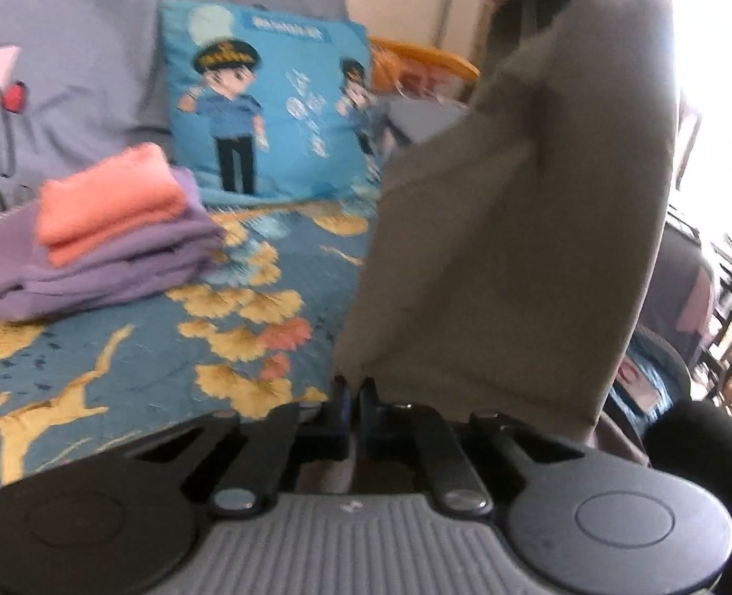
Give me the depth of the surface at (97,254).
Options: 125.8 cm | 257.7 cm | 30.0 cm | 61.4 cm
30.0 cm
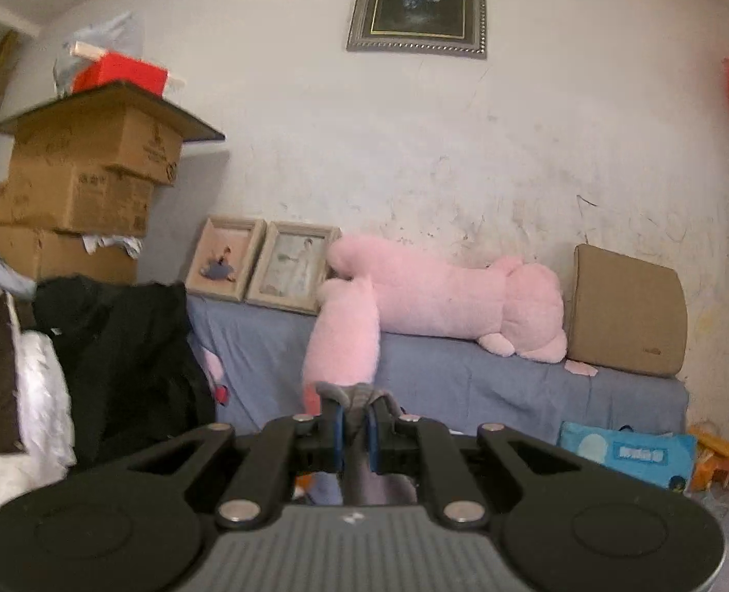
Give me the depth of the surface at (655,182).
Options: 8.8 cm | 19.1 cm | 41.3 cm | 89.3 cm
89.3 cm
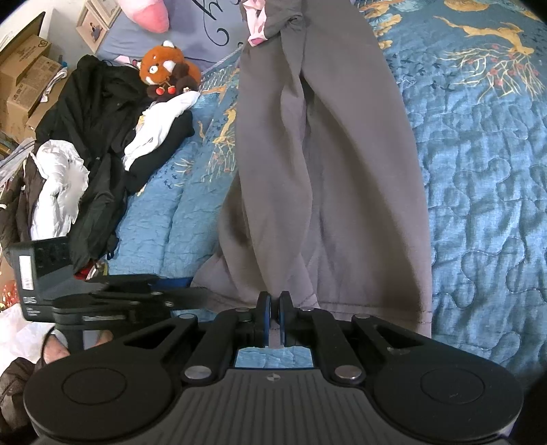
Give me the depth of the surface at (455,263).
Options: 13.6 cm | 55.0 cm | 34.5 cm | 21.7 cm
13.6 cm
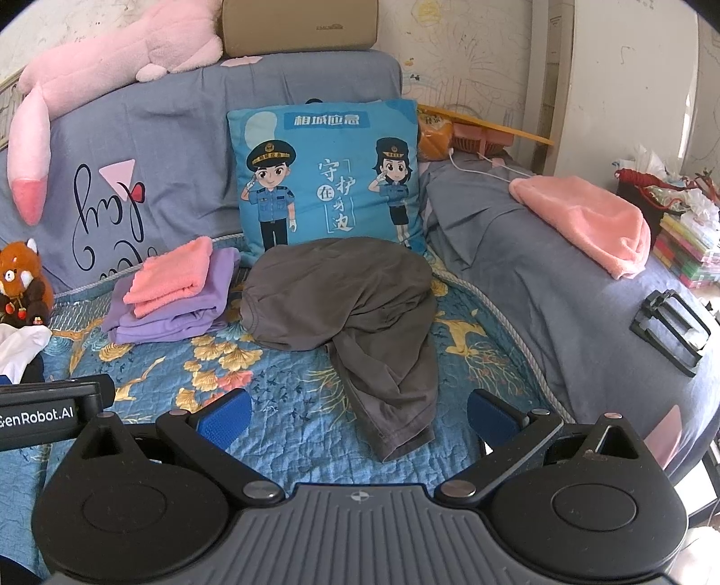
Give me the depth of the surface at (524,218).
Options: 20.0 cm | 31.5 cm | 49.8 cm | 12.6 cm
49.8 cm
